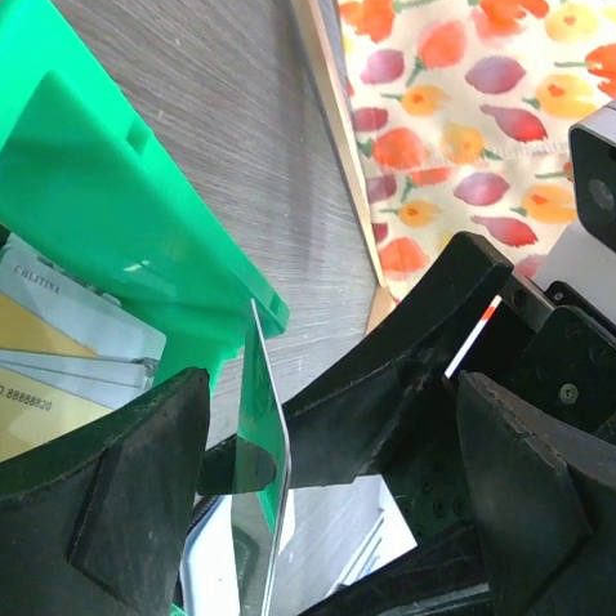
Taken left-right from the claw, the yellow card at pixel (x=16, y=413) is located 9 centimetres to the left.
